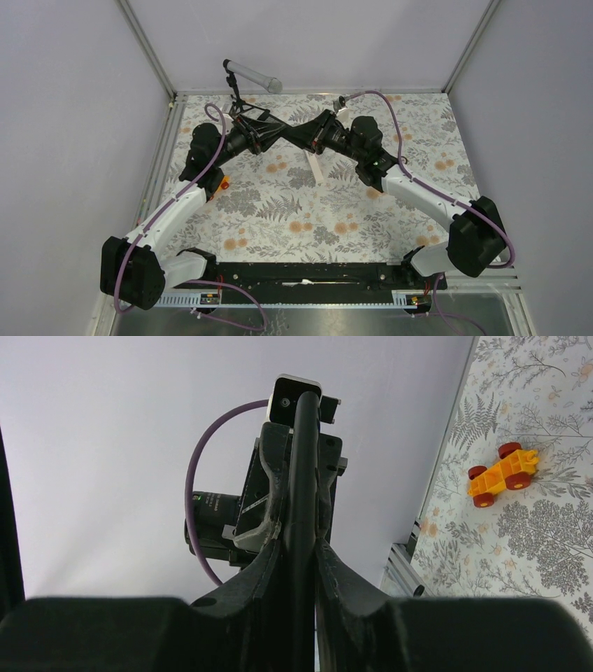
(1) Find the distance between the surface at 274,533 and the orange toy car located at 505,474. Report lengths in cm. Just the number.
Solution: 40.1
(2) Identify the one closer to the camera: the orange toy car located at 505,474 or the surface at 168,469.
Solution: orange toy car located at 505,474
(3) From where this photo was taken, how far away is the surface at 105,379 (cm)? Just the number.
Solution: 60.4
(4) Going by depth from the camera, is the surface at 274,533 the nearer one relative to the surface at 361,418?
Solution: yes
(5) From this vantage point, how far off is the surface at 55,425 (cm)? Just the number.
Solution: 62.9
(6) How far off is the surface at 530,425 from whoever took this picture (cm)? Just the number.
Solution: 40.9
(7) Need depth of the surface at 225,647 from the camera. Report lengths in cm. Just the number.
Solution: 5.2
